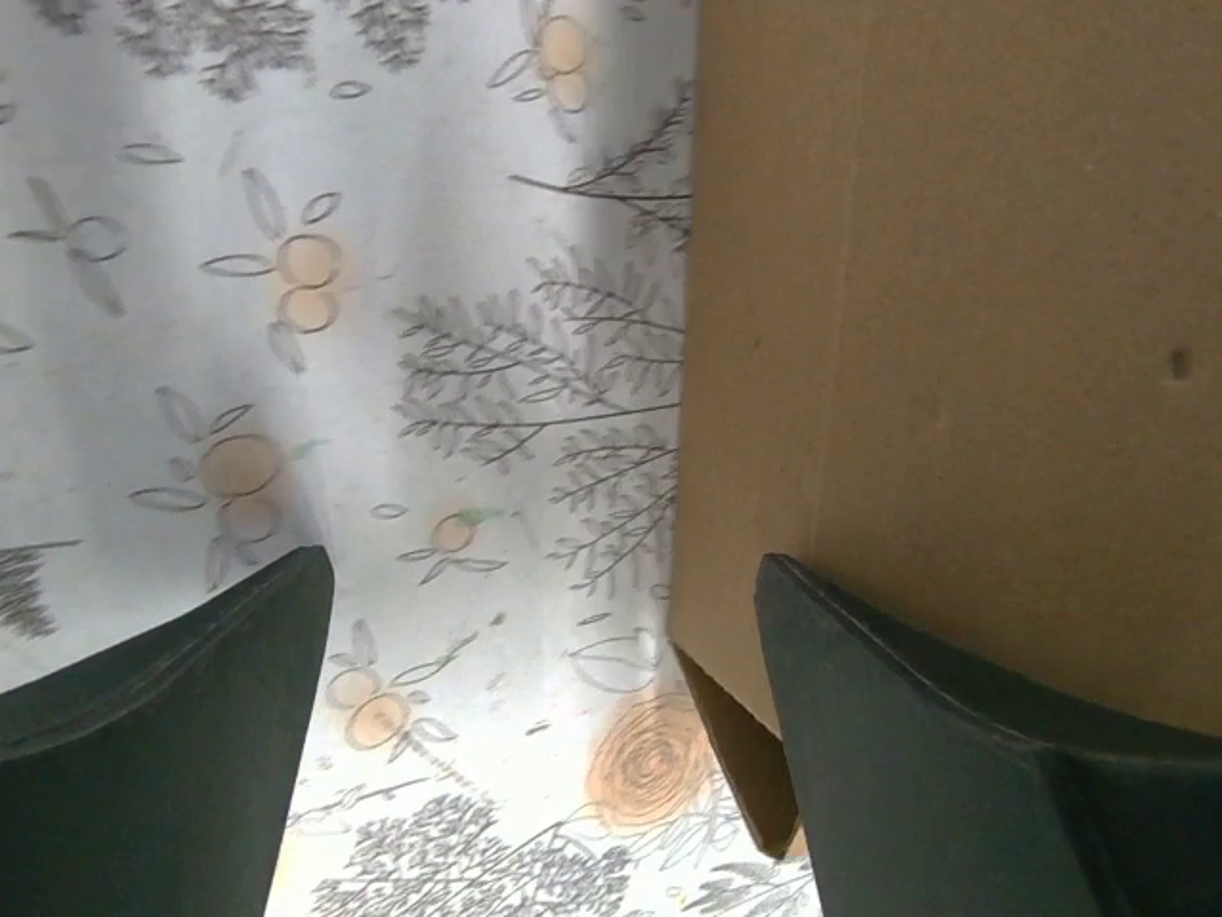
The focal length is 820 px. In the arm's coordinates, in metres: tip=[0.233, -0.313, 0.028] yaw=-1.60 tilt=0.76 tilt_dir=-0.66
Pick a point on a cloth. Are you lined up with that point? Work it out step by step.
Cloth: at (214, 268)
Going straight down, the gripper lands at: (493, 529)
Error right in the image ≈ -0.049 m
Error up in the image ≈ 0.053 m
Image right, in the arm's axes = (cos(yaw), sin(yaw)) = (cos(-1.60), sin(-1.60)) = (-0.029, -1.000)
Image up, in the arm's axes = (-sin(yaw), cos(yaw)) = (1.000, -0.029)
Move = error right * image right + error up * image up = -0.049 * (-0.029, -1.000) + 0.053 * (1.000, -0.029) = (0.054, 0.047) m
Target = tip + move = (0.233, -0.313) + (0.054, 0.047) = (0.287, -0.266) m
Length of the move = sqrt(0.054^2 + 0.047^2) = 0.072 m
Lined up (within 0.02 m)? 0.072 >= 0.02, so no
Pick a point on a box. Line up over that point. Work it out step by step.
Box: at (1024, 354)
Going straight down, the gripper lands at: (493, 529)
Error right in the image ≈ 0.031 m
Error up in the image ≈ 0.046 m
Image right, in the arm's axes = (cos(yaw), sin(yaw)) = (cos(-1.60), sin(-1.60)) = (-0.029, -1.000)
Image up, in the arm's axes = (-sin(yaw), cos(yaw)) = (1.000, -0.029)
Move = error right * image right + error up * image up = 0.031 * (-0.029, -1.000) + 0.046 * (1.000, -0.029) = (0.045, -0.032) m
Target = tip + move = (0.233, -0.313) + (0.045, -0.032) = (0.278, -0.345) m
Length of the move = sqrt(0.045^2 + (-0.032)^2) = 0.055 m
Lined up before the move (within 0.02 m)? 0.055 >= 0.02, so no
